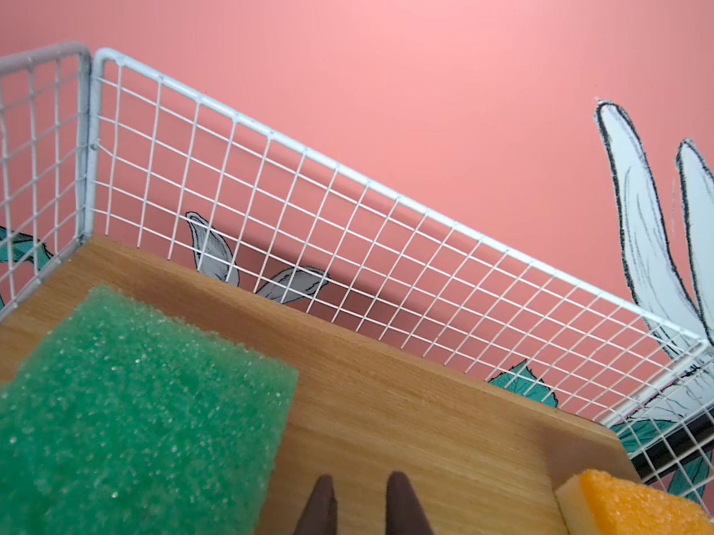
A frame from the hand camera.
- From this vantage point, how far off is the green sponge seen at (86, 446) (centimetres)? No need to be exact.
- Approx. 9 cm
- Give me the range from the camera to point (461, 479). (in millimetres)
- Approx. 152 mm
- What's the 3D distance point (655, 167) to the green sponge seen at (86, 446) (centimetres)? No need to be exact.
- Approx. 48 cm
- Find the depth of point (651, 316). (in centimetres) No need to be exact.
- Approx. 18 cm
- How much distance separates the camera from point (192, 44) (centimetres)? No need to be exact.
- Approx. 32 cm
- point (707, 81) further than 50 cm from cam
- No
